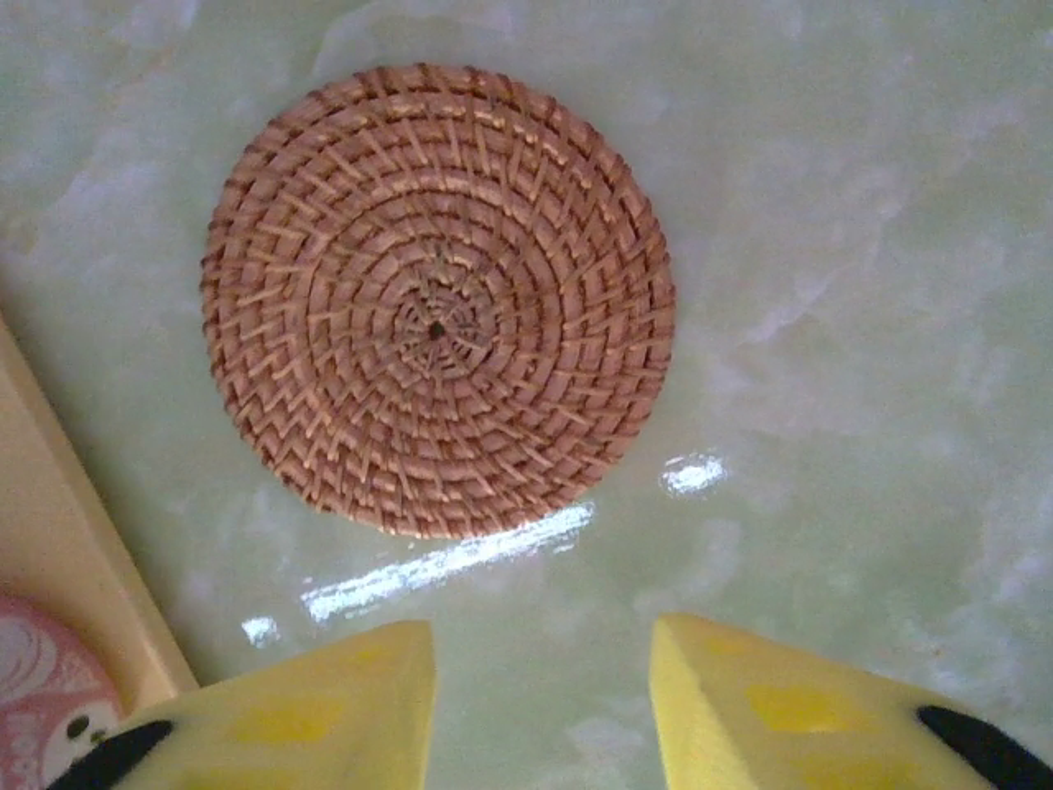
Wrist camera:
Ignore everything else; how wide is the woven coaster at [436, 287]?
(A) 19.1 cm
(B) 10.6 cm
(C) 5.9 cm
B
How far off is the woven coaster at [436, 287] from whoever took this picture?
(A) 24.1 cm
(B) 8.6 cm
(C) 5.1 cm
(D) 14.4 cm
D
